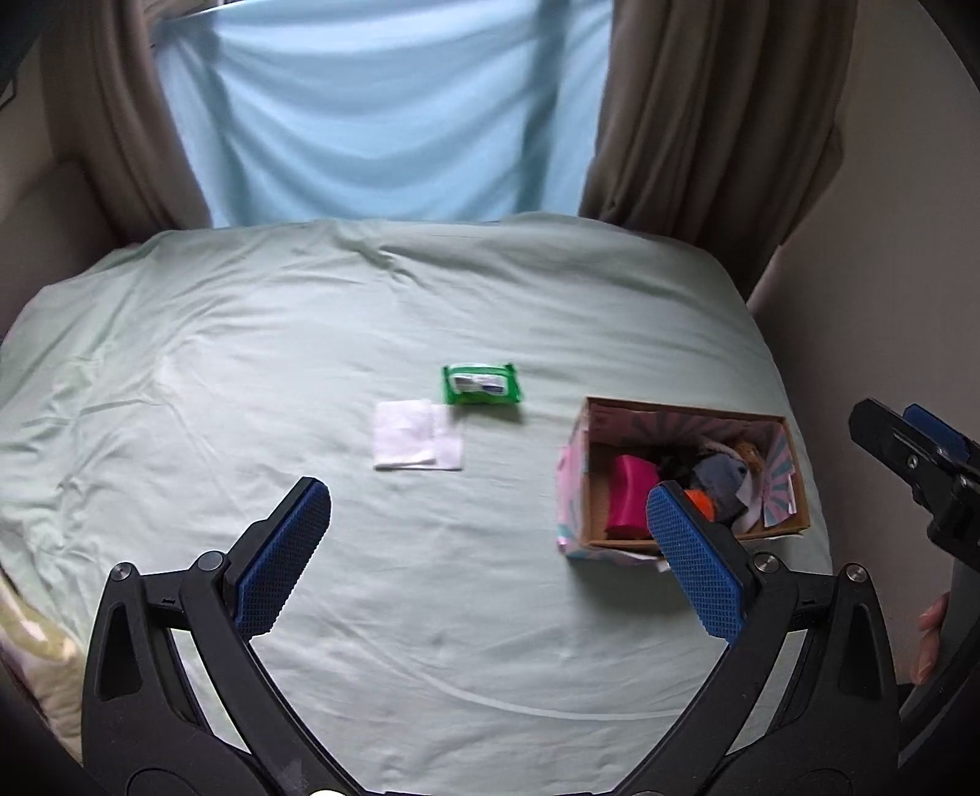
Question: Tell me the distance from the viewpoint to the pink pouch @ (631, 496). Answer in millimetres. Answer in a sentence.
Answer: The pink pouch @ (631, 496) is at a depth of 403 millimetres.

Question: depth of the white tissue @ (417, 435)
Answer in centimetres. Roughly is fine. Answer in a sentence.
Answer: Along the camera's viewing axis, the white tissue @ (417, 435) is 49 centimetres out.

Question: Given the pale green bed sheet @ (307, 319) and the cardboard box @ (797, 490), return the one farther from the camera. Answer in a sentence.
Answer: Ranking the pale green bed sheet @ (307, 319) and the cardboard box @ (797, 490) by depth, the farther comes out as the pale green bed sheet.

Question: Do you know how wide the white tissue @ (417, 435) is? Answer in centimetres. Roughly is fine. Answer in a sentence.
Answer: The span of the white tissue @ (417, 435) from edge to edge is 12 centimetres.

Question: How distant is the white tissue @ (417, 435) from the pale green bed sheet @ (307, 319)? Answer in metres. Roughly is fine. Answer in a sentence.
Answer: distance from the pale green bed sheet @ (307, 319) to the white tissue @ (417, 435) is roughly 0.31 metres

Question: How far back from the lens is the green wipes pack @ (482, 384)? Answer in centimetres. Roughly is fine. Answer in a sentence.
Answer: In this image, the depth of the green wipes pack @ (482, 384) is roughly 51 centimetres.

